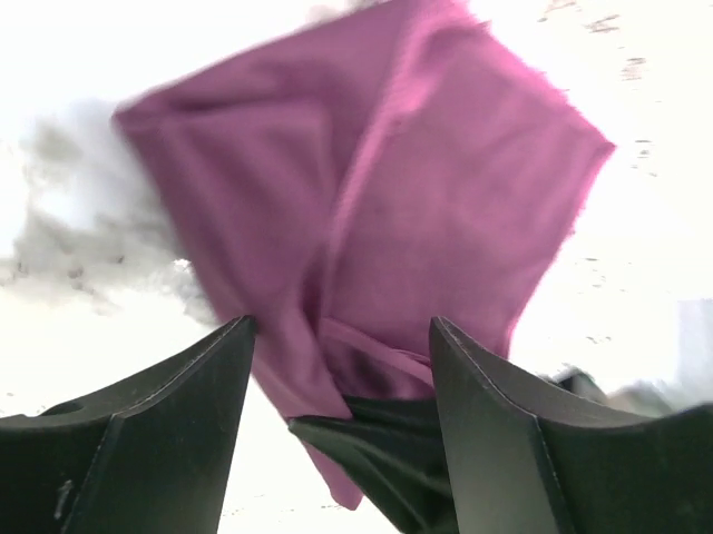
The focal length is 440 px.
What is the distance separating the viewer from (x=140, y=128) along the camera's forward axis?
14.0 cm

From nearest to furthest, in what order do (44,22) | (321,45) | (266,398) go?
1. (44,22)
2. (321,45)
3. (266,398)

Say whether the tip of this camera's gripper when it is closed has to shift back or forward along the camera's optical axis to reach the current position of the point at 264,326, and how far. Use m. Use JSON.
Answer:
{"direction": "forward", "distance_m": 0.039}

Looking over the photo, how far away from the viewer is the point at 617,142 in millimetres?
276

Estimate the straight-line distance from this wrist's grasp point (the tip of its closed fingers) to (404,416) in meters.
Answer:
0.069

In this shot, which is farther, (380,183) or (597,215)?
(597,215)

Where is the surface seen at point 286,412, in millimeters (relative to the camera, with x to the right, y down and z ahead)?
(-36, 70, 217)

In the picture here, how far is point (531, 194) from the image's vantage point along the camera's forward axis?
254mm

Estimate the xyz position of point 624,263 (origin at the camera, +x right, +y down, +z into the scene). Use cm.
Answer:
(21.2, -0.7, 34.6)

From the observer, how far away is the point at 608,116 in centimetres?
26.0

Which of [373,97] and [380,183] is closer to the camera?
[373,97]

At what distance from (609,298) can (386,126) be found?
275mm

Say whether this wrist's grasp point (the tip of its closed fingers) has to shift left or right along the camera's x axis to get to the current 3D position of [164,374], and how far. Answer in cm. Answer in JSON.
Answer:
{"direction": "left", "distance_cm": 3.6}

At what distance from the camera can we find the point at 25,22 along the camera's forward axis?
0.392 ft

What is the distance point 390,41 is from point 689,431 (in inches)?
6.57

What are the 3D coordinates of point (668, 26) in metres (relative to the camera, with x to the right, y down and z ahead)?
(0.181, -0.144, 0.253)

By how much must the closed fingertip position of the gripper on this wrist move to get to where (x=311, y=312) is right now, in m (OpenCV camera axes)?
(-0.016, 0.000, 0.056)

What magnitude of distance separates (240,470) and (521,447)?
0.205m

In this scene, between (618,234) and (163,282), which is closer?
(163,282)

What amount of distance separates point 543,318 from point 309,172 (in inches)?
8.86

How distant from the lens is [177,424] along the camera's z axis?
8.7 centimetres

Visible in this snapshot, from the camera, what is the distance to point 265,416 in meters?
0.225

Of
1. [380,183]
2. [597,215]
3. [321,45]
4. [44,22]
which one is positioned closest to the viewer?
[44,22]

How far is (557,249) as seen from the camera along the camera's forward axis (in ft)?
0.948

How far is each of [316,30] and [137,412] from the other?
0.140 metres

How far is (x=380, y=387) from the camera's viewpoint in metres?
0.241

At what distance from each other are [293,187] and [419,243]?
8.1cm
